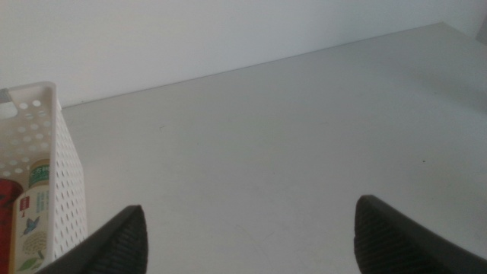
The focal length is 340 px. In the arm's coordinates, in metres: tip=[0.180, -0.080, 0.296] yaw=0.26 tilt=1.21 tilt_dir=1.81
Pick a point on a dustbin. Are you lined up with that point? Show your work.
Dustbin: at (62, 175)
Spot straight below the gripper: below the picture
Error right in the picture ≈ -0.181 m
Error up in the picture ≈ 0.166 m
Picture right, in the arm's axes = (cos(yaw), sin(yaw)) = (cos(0.26), sin(0.26)) = (0.966, 0.257)
Picture up, in the arm's axes = (-sin(yaw), cos(yaw)) = (-0.257, 0.966)
Move = error right × picture right + error up × picture up = -0.181 × (0.966, 0.257) + 0.166 × (-0.257, 0.966) = (-0.218, 0.114) m
Target = tip + move = (0.180, -0.080) + (-0.218, 0.114) = (-0.038, 0.034) m
Distance to move = √((-0.218)² + 0.114²) = 0.246 m
Lined up (within 0.02 m)? 0.246 ≥ 0.02, so no
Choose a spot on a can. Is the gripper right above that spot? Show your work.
Can: at (9, 189)
Spot straight below the gripper: below the picture
Error right in the picture ≈ -0.297 m
Error up in the picture ≈ 0.220 m
Picture right, in the arm's axes = (cos(yaw), sin(yaw)) = (cos(0.26), sin(0.26)) = (0.966, 0.257)
Picture up, in the arm's axes = (-sin(yaw), cos(yaw)) = (-0.257, 0.966)
Move = error right × picture right + error up × picture up = -0.297 × (0.966, 0.257) + 0.220 × (-0.257, 0.966) = (-0.343, 0.136) m
Target = tip + move = (0.180, -0.080) + (-0.343, 0.136) = (-0.163, 0.056) m
Distance to move = √((-0.343)² + 0.136²) = 0.369 m
Lined up (within 0.02 m)? 0.369 ≥ 0.02, so no
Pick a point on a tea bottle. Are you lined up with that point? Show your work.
Tea bottle: at (34, 224)
Spot straight below the gripper: below the picture
Error right in the picture ≈ -0.221 m
Error up in the picture ≈ 0.148 m
Picture right, in the arm's axes = (cos(yaw), sin(yaw)) = (cos(0.26), sin(0.26)) = (0.966, 0.257)
Picture up, in the arm's axes = (-sin(yaw), cos(yaw)) = (-0.257, 0.966)
Move = error right × picture right + error up × picture up = -0.221 × (0.966, 0.257) + 0.148 × (-0.257, 0.966) = (-0.252, 0.086) m
Target = tip + move = (0.180, -0.080) + (-0.252, 0.086) = (-0.072, 0.006) m
Distance to move = √((-0.252)² + 0.086²) = 0.266 m
Lined up (within 0.02 m)? 0.266 ≥ 0.02, so no
